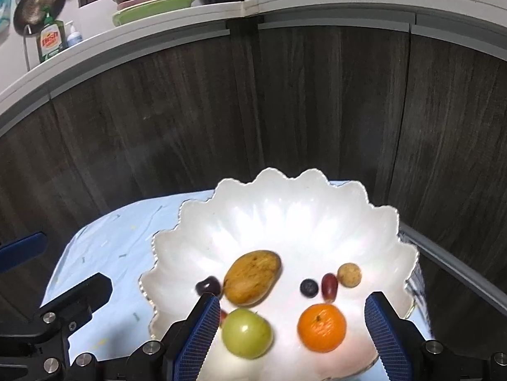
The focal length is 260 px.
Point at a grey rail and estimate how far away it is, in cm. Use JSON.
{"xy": [495, 299], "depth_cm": 31.0}
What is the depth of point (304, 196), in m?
0.344
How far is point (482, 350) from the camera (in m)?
0.365
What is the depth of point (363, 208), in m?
0.305
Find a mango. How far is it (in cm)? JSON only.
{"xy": [252, 277], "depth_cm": 25.7}
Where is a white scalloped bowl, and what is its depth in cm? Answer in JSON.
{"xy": [288, 200], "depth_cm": 34.8}
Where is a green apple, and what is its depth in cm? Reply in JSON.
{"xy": [246, 333], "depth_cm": 20.6}
